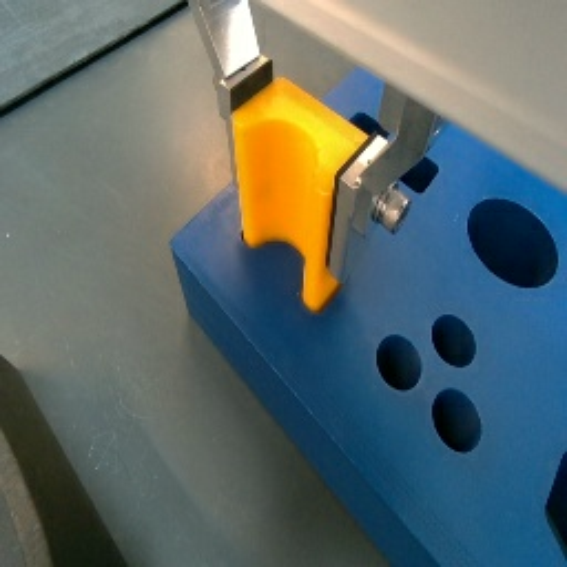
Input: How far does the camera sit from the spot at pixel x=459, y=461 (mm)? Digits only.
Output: 125
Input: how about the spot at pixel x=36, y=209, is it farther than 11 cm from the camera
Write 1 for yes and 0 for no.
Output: 1
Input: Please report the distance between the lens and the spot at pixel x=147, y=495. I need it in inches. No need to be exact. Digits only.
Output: 6
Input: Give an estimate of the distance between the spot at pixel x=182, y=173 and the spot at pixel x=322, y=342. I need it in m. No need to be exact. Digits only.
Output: 0.16
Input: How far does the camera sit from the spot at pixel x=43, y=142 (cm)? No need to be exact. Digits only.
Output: 27
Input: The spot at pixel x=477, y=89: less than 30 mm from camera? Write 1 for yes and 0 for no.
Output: 0
